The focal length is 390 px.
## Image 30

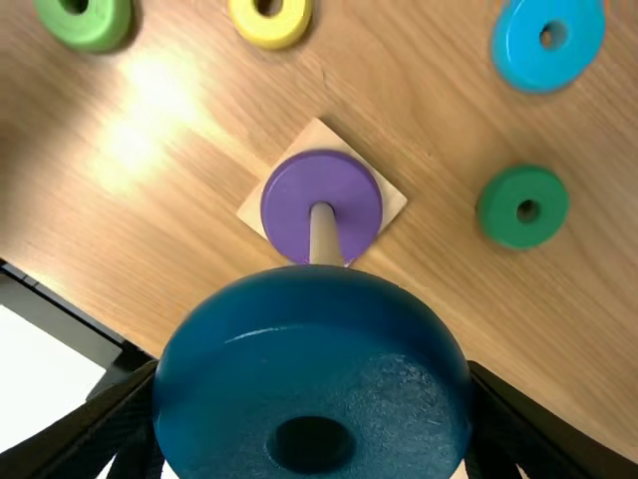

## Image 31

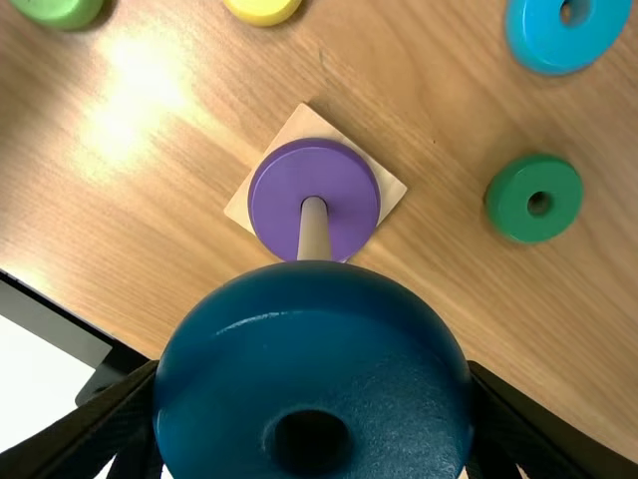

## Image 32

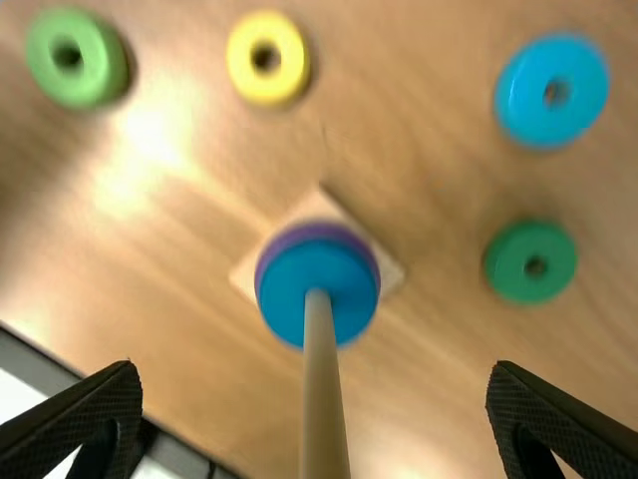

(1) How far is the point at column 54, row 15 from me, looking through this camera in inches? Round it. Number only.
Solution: 8
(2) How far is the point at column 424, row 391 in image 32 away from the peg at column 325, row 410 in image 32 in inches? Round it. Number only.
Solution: 8
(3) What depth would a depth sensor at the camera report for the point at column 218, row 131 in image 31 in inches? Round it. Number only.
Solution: 10
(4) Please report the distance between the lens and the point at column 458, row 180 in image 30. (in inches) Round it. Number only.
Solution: 11
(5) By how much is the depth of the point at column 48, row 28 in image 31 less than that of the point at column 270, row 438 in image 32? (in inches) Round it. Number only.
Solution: 3
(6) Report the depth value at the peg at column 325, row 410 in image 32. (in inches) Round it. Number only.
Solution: 5
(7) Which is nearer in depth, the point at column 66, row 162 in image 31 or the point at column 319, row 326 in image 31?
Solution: point at column 319, row 326 in image 31
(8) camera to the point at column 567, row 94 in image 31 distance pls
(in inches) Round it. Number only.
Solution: 9
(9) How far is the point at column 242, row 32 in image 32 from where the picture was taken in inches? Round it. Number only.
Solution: 8
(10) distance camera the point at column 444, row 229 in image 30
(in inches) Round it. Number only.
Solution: 11
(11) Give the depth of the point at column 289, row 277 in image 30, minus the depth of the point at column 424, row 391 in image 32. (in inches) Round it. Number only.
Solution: -9
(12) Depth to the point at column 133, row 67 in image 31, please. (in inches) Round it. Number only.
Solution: 9
